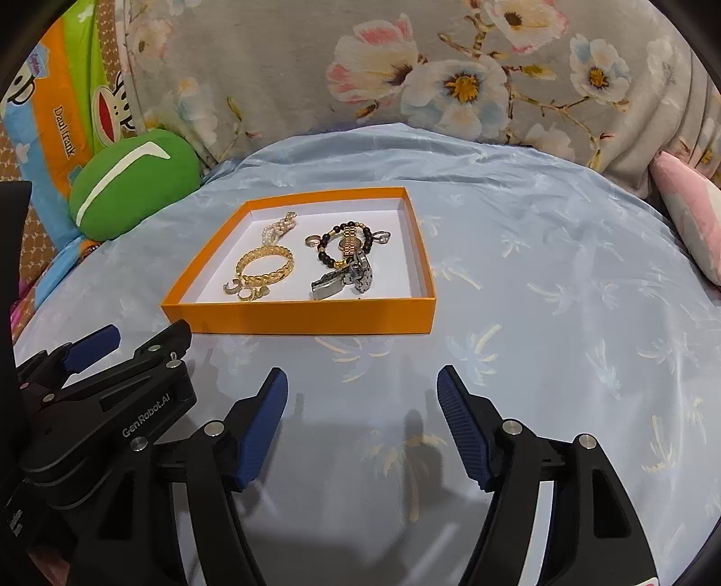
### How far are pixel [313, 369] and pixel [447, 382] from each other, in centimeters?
9.1 centimetres

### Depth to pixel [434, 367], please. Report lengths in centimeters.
16.2 centimetres

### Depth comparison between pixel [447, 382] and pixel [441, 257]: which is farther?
pixel [441, 257]

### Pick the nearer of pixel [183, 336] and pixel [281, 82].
pixel [183, 336]

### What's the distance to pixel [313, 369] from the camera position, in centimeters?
16.7 centimetres

